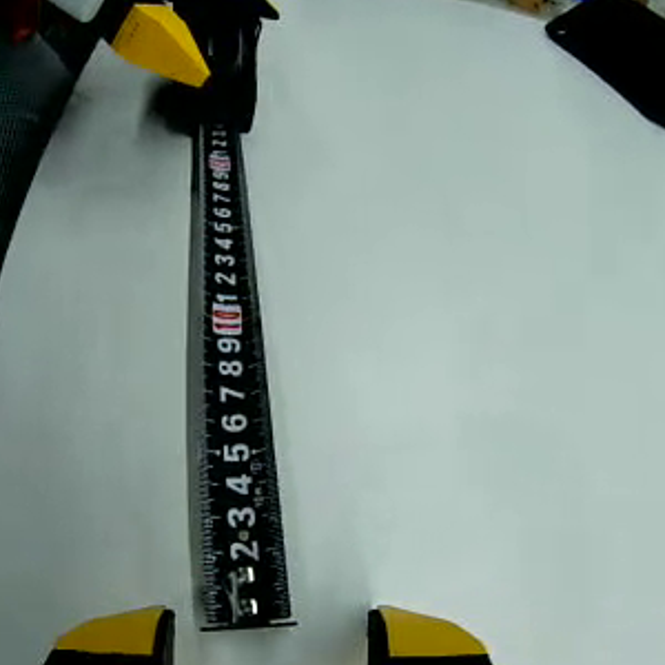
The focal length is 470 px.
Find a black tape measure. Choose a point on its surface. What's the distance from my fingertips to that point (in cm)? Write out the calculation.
Where the fingertips would meet: pixel (285, 589), depth ≈ 12.5 cm
Black tape measure: pixel (244, 581), depth ≈ 12.0 cm
Forward = object depth - fingertip depth = 12.0 - 12.5 = -0.5 cm
Right of the fingertips ≈ -1.1 cm
Down from the fingertips ≈ -0.5 cm
Distance = √(forward² + right² + down²) = √((-0.5)² + (-1.1)² + (-0.5)²) = 1.3 cm
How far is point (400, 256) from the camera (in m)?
0.195
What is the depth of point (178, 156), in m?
0.226
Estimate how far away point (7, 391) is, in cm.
15.8
